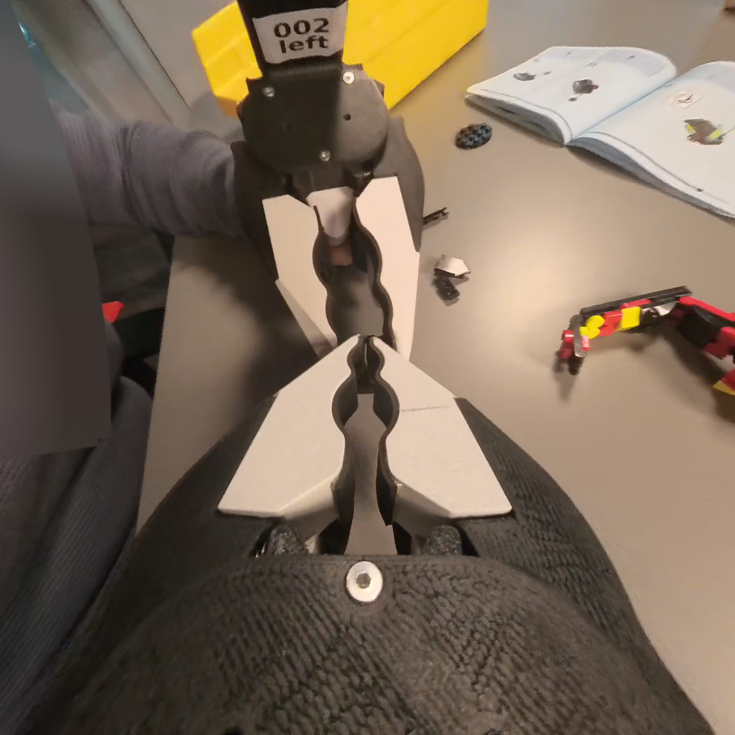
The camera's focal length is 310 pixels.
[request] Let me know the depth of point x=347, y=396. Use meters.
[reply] 0.103 meters.
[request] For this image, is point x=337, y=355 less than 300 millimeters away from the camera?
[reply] Yes.
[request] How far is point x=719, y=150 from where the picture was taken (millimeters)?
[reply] 198 millimeters.
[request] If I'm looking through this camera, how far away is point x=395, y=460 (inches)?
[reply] 3.0 inches.
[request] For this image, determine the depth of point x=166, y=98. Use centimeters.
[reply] 201.2 centimeters.
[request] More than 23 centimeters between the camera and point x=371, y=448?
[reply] No.
